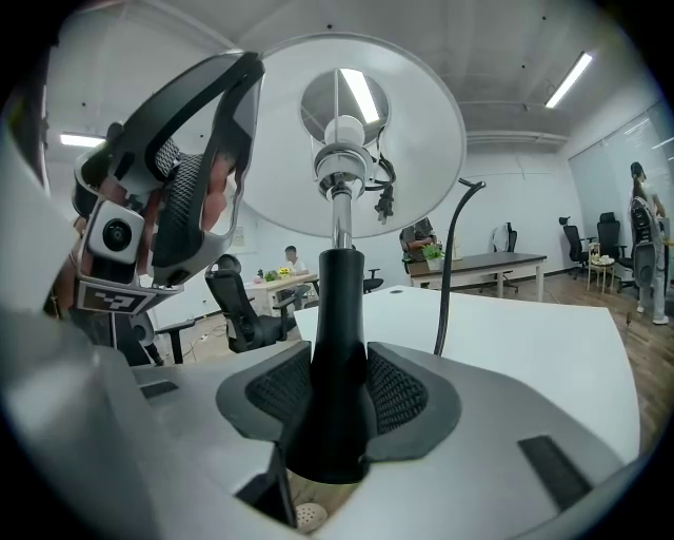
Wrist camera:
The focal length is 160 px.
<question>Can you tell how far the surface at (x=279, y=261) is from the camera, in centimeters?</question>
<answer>~442.0 cm</answer>
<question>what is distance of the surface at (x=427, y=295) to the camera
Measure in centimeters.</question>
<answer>~62.6 cm</answer>
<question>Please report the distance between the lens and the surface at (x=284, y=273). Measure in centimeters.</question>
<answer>~229.9 cm</answer>
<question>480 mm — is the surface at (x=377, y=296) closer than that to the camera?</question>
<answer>No</answer>
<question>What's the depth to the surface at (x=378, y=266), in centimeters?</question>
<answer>~335.2 cm</answer>
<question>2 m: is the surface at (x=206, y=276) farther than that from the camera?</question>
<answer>No</answer>
